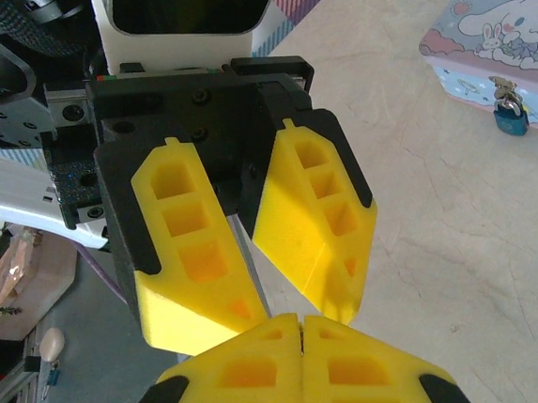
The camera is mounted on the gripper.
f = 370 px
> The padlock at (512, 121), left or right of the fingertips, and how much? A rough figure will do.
right: 0.18 metres
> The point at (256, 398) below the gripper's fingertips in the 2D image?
yes
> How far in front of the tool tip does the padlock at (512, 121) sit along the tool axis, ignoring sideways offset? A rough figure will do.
0.24 metres
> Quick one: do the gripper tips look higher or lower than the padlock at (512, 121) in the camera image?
lower
